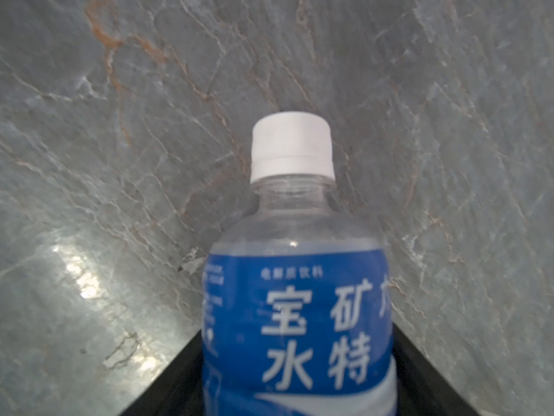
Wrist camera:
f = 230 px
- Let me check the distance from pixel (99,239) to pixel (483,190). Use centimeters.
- 22.2 cm
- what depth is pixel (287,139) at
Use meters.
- 0.085 m
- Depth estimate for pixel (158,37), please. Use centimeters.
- 10.1 cm
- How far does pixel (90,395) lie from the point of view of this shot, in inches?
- 4.3 in
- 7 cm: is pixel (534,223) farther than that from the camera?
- Yes
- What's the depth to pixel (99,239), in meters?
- 0.104 m
